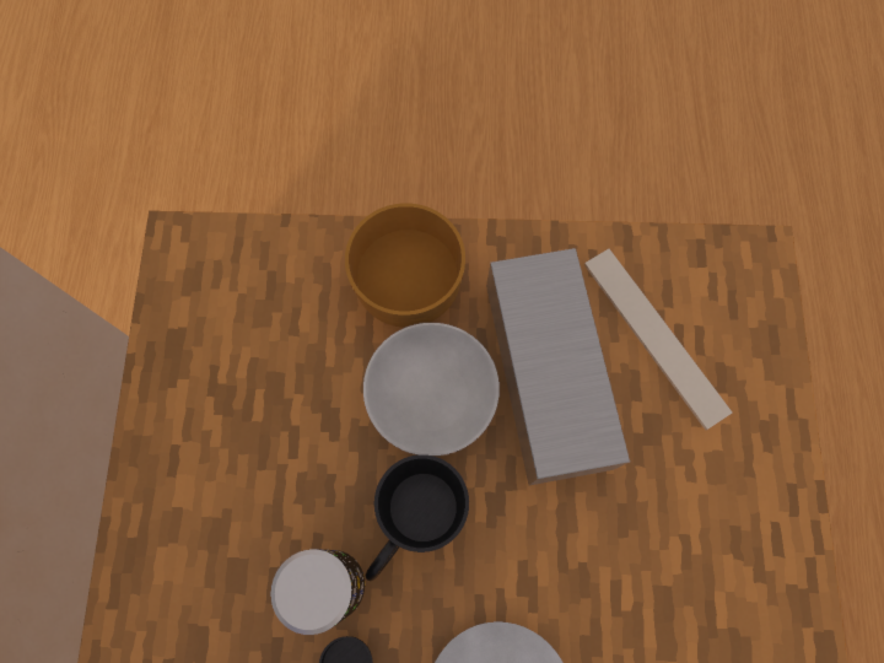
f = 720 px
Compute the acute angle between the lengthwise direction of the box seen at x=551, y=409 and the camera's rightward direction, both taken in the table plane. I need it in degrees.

80 deg

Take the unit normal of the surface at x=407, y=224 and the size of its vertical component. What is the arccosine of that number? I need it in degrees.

84 deg

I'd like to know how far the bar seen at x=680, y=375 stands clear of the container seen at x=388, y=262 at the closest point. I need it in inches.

5 inches

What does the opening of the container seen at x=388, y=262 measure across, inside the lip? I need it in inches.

5 inches

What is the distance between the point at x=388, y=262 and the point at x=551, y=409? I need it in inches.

10 inches

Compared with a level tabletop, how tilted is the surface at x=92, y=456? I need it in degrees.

90 deg

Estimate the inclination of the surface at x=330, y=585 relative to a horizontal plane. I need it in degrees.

0 deg

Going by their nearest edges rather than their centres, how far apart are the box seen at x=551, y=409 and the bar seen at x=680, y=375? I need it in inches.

1 inch

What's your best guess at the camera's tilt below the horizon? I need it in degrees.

73 deg

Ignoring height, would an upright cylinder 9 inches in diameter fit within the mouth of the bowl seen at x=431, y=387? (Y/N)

N

